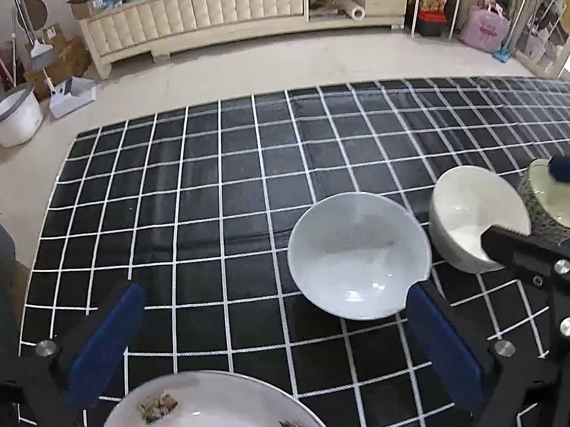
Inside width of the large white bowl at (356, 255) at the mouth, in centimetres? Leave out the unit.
10.1
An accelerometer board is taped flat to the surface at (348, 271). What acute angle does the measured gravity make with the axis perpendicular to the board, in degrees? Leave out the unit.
17
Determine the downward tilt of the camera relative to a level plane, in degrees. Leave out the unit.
57
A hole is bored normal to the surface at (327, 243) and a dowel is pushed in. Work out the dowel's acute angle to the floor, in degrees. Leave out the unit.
47
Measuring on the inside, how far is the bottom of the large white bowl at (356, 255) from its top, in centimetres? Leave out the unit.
4.0
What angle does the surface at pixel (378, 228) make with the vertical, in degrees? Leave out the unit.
35
